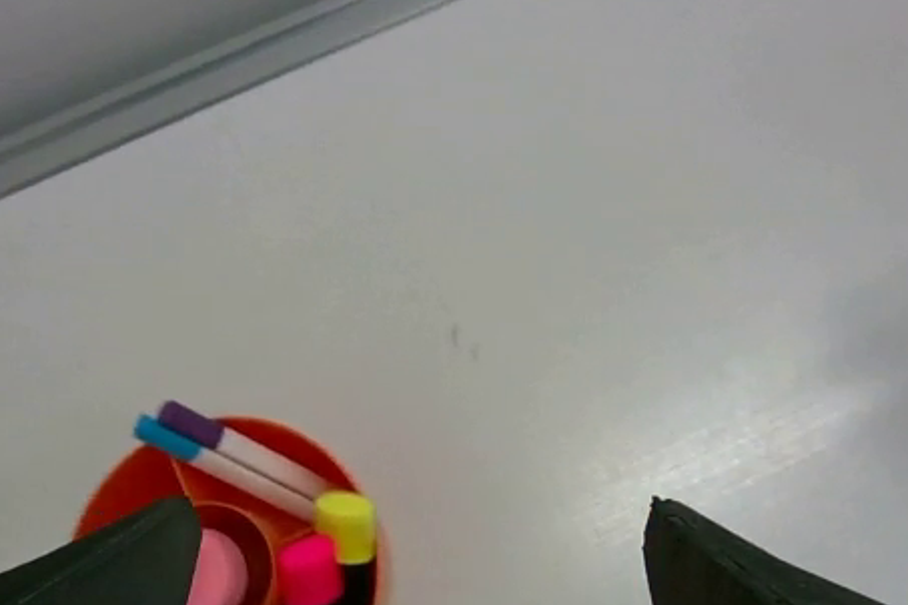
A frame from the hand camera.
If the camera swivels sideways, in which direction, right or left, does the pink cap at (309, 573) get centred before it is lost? Left.
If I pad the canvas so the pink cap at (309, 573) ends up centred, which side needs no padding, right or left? Right.
